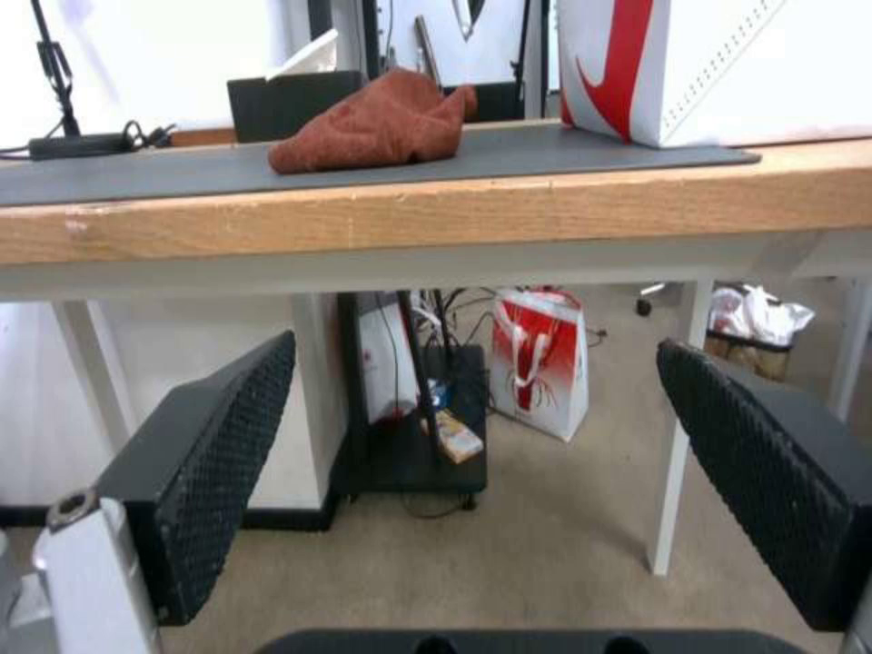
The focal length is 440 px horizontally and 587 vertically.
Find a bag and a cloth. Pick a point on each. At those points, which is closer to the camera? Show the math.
Bag: at (540, 341), depth ≈ 136.3 cm
Cloth: at (398, 121), depth ≈ 29.3 cm
Compare the depths: 29.3 < 136.3
Answer: cloth
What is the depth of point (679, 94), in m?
0.276
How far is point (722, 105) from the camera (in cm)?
27.6
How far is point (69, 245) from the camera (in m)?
0.250
